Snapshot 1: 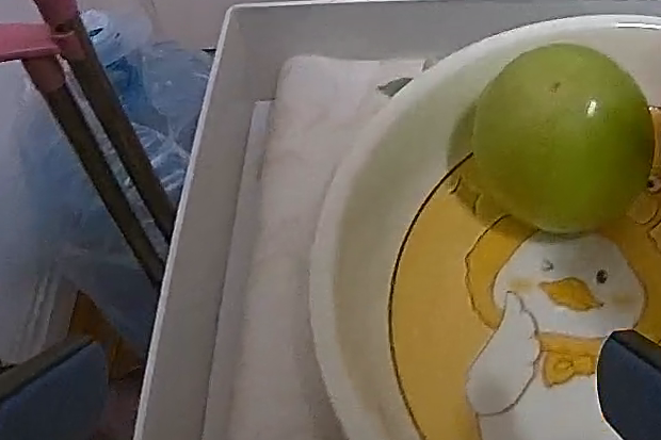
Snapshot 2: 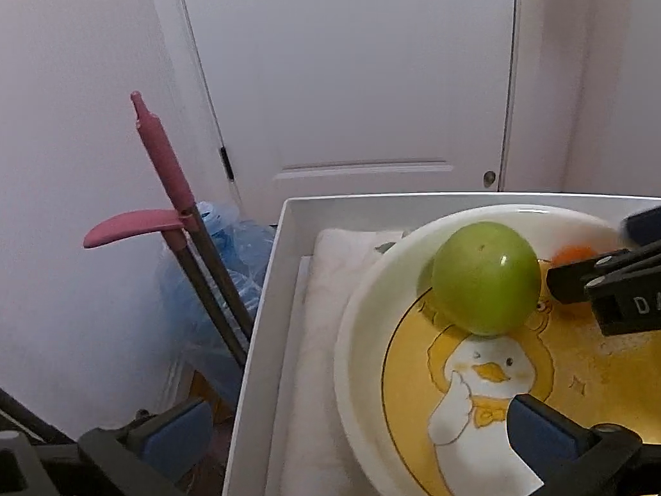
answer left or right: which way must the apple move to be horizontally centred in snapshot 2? left
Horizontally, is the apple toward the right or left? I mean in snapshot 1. right
